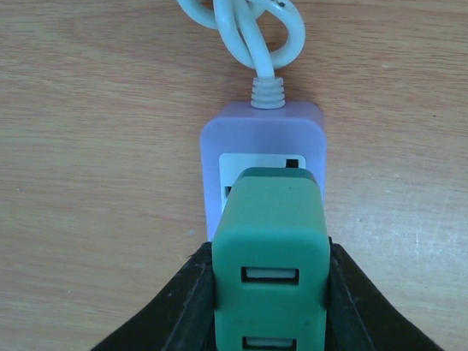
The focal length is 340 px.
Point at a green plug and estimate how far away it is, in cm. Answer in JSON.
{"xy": [270, 248], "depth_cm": 7.4}
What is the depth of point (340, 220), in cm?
16.6
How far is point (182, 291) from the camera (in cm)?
6.6
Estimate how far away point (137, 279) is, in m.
0.19
